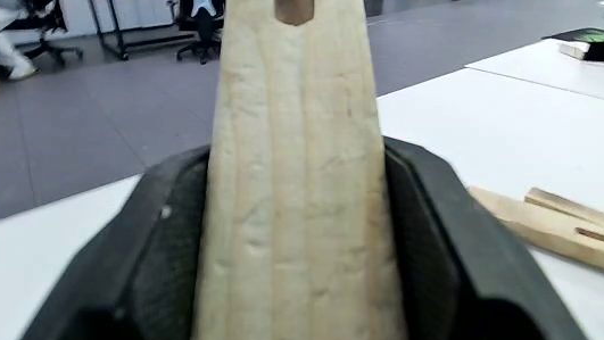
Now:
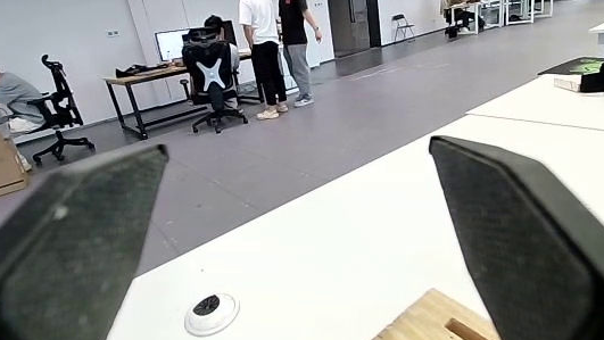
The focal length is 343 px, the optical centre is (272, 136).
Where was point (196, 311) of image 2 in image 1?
hidden
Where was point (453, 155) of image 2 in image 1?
on the gripper
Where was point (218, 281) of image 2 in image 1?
hidden
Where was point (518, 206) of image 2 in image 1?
on the gripper
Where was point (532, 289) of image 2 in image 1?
on the gripper
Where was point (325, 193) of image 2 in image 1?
hidden
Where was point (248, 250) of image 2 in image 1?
hidden
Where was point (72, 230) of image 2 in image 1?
on the gripper
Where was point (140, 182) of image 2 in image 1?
on the gripper
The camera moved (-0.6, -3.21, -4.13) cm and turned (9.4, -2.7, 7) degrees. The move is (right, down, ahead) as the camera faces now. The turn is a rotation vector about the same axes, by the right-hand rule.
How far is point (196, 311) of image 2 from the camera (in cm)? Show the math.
Match in image 1: hidden, so can't triangulate
Depth by eye ~ 39.2 cm
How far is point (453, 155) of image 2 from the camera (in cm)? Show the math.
Match in image 1: it moves with the camera, so can't triangulate
Depth by eye ~ 8.5 cm
